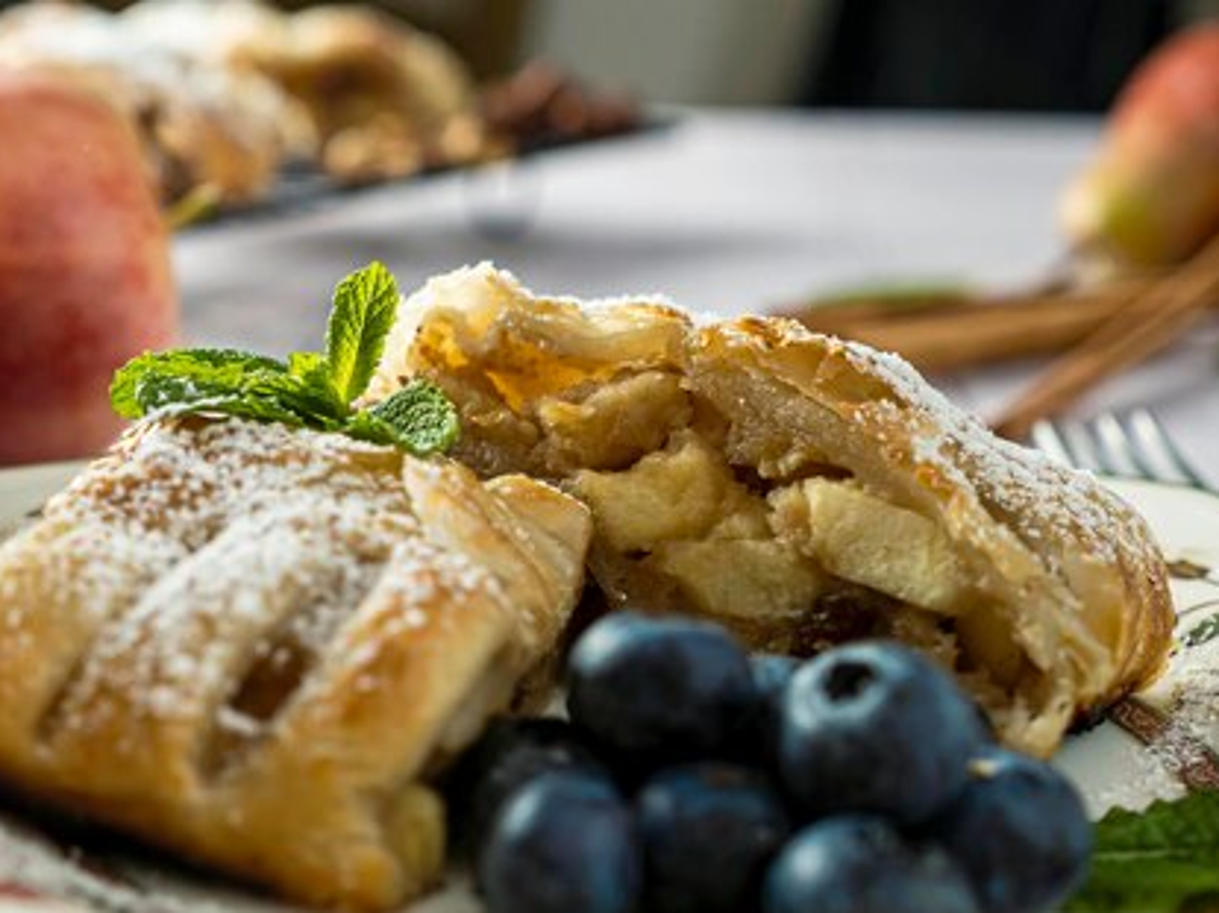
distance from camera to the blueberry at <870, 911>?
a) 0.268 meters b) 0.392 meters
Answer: a) 0.268 meters
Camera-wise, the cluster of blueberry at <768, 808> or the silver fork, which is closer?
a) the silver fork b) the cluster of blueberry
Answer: b) the cluster of blueberry
